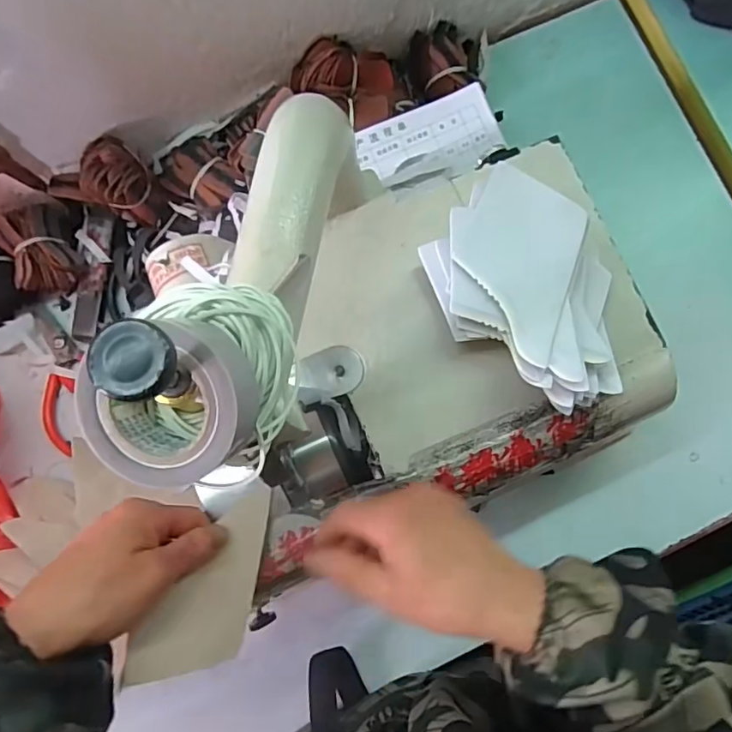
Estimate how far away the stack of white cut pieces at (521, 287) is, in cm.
36.3
